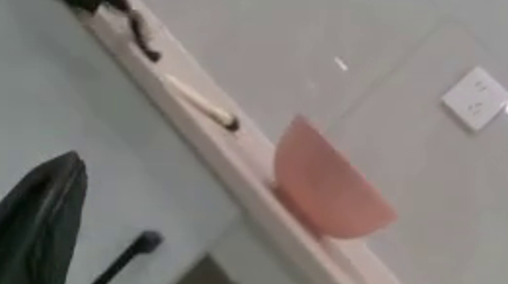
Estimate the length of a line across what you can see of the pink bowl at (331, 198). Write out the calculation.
Actual size ~ 12.5 cm
Edge pixels: (279, 146), (367, 234)
Size in the image = sqrt((367 - 279)**2 + (234 - 146)**2) = 124 px
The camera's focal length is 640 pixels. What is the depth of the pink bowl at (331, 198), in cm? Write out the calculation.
Depth = focal length * actual size / size in the image = 640 * 12.5 / 124 = 64.5 cm
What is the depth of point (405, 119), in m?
1.154
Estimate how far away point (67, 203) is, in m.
0.115
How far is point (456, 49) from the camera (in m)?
1.140
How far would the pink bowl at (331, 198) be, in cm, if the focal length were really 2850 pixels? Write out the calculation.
Depth = focal length * actual size / size in the image = 2850 * 12.5 / 124 = 287.3 cm
